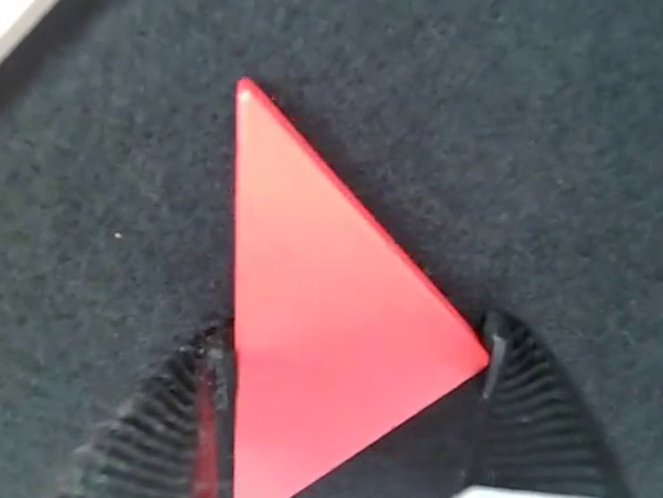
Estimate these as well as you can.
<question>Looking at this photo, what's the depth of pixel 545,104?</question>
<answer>It's about 0.099 meters away.</answer>
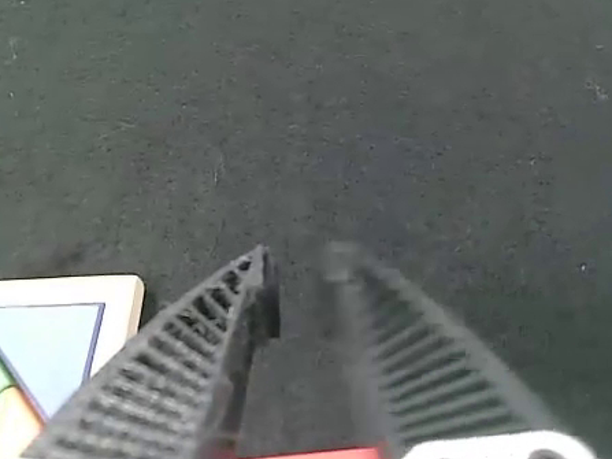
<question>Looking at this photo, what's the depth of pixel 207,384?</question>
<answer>It's about 0.094 meters away.</answer>
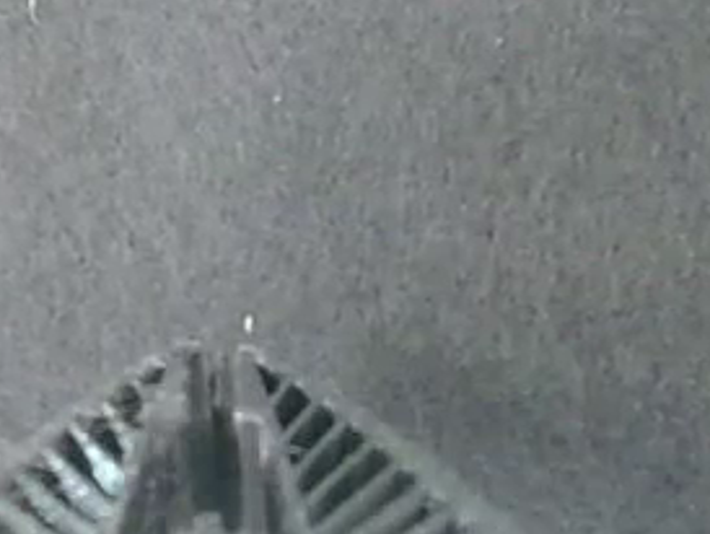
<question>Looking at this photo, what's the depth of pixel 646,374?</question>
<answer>It's about 0.138 meters away.</answer>
